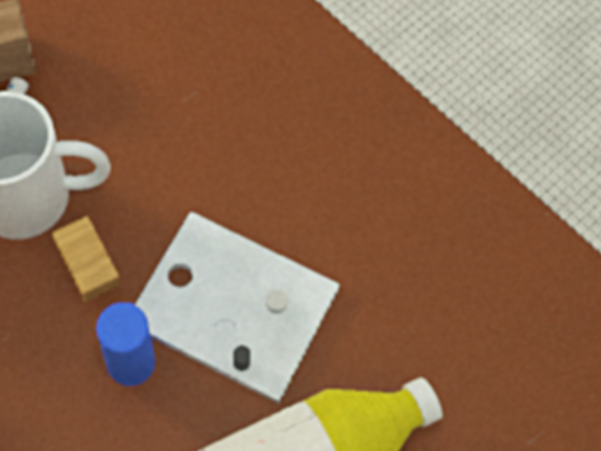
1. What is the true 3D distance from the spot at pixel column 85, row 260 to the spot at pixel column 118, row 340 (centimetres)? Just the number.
10.6
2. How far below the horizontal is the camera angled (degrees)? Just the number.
66
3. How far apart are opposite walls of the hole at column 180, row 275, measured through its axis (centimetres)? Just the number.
2.0
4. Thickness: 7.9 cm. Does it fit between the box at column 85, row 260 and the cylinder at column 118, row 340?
no
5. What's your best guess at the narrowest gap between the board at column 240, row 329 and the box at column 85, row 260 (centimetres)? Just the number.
1.9
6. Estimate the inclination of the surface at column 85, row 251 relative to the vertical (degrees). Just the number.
90
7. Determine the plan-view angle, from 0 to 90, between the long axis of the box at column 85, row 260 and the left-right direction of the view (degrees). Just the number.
61
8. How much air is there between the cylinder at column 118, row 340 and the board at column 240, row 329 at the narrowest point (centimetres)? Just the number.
0.6
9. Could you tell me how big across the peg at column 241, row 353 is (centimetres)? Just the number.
1.3
